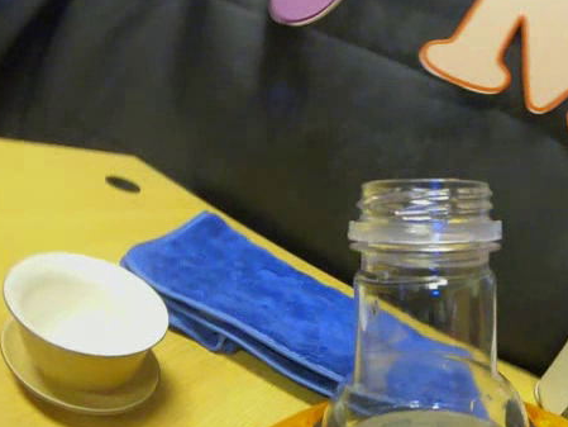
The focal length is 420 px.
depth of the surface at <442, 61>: 45.4 centimeters
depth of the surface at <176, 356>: 28.0 centimeters
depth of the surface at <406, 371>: 8.7 centimeters
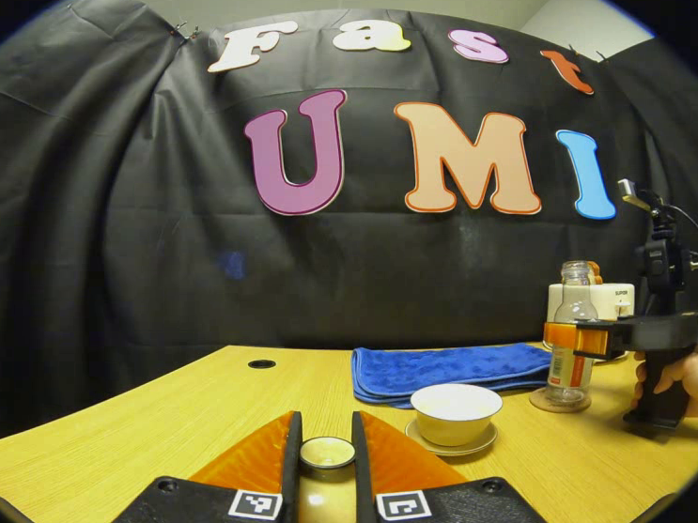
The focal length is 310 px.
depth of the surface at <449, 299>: 63.1 centimeters
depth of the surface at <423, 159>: 63.0 centimeters
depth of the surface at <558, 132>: 63.1 centimeters
